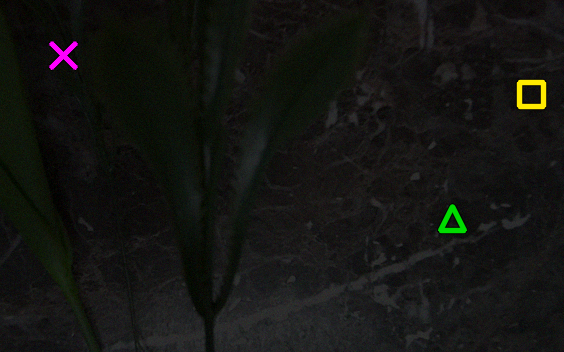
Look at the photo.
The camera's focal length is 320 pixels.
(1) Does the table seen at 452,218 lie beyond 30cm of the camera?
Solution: No.
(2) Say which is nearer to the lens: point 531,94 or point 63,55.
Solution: point 63,55
